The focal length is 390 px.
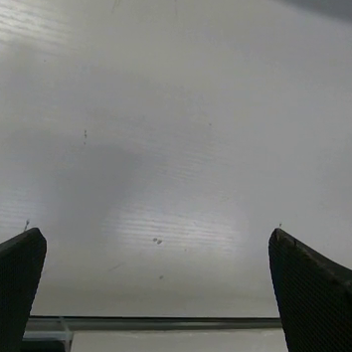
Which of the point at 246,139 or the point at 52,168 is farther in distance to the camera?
the point at 246,139

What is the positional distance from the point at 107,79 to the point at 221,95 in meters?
0.102

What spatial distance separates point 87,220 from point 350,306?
27.6 centimetres

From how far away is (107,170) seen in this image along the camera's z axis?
326 mm

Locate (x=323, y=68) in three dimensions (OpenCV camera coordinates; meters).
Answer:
(0.141, -0.103, 0.377)

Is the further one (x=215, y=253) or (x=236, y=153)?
(x=215, y=253)

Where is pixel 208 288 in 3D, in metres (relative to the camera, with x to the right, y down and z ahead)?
(0.033, 0.116, 0.403)

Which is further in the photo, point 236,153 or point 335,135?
point 335,135

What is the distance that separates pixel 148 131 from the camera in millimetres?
330

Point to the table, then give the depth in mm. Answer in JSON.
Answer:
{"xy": [170, 97], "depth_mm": 329}

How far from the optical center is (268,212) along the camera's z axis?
40.4 centimetres

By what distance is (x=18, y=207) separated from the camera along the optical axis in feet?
1.008

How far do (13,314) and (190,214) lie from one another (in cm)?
26.0

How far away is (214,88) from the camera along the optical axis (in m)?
0.341

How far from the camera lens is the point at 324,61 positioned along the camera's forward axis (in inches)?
14.78

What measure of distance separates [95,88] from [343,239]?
0.333 m

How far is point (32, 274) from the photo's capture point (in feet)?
0.437

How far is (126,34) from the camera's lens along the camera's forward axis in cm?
30.1
